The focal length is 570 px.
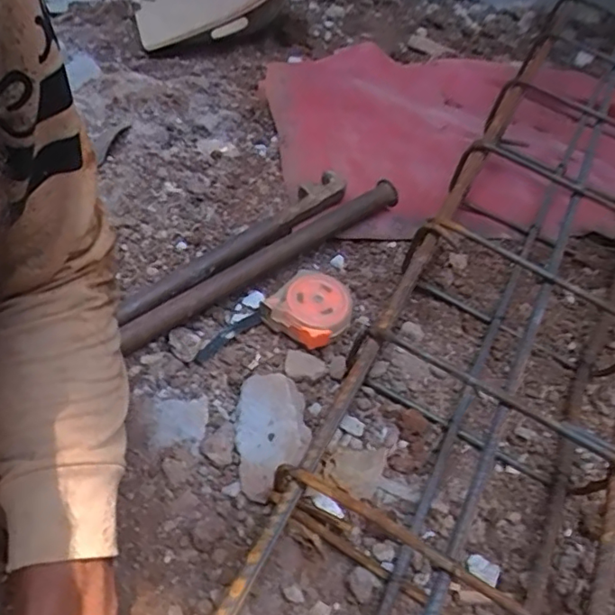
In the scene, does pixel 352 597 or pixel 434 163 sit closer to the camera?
pixel 352 597

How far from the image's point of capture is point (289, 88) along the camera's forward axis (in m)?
1.00

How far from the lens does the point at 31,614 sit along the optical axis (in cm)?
27.3

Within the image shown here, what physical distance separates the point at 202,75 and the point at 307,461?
1.08m

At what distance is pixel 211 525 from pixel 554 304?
0.47m

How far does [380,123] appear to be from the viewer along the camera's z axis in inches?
38.48

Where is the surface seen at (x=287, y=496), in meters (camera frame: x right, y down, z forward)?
(-0.014, 0.129, 0.391)

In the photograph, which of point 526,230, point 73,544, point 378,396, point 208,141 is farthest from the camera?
point 208,141

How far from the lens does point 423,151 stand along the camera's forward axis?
0.91m

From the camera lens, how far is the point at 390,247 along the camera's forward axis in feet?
2.28

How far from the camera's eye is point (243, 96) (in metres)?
0.93

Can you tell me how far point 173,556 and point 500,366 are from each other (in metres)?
0.37

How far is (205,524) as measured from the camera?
0.48m

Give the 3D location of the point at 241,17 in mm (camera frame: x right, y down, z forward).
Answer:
(-157, -685, 1353)

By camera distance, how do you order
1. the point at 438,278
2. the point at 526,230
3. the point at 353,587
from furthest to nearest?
the point at 526,230
the point at 438,278
the point at 353,587

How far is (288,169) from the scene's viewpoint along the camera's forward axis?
2.586 feet

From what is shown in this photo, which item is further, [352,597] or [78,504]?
[352,597]

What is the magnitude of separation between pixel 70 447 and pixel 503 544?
15.07 inches

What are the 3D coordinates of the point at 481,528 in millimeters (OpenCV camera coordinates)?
(156, 197, 511)

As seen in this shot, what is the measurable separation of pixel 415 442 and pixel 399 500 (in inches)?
2.25

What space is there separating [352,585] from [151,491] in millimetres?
185

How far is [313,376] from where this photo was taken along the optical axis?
1.859ft

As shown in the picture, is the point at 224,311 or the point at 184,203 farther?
the point at 184,203
